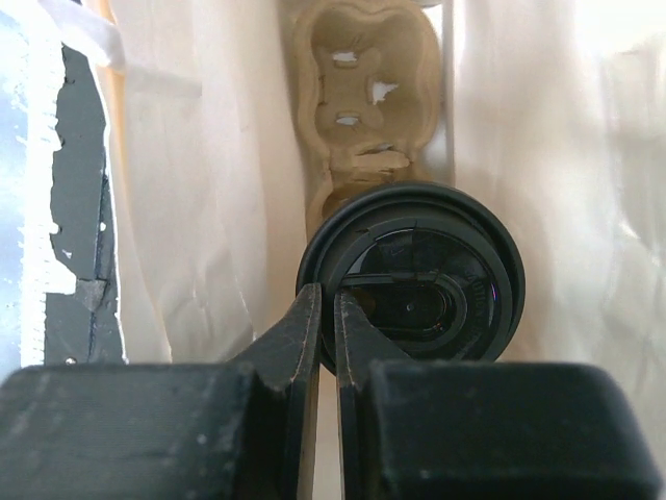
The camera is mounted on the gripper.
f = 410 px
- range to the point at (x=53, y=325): 0.391 m
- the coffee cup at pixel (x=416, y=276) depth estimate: 0.144 m
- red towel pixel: Not in the image
